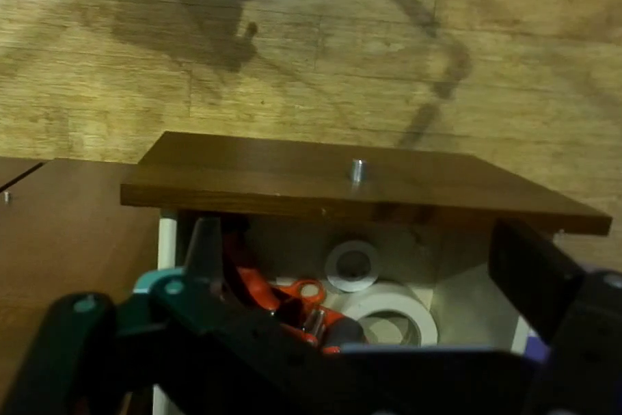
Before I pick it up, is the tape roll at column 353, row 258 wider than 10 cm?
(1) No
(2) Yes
(1)

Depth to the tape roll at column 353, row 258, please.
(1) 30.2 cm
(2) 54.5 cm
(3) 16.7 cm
(2)

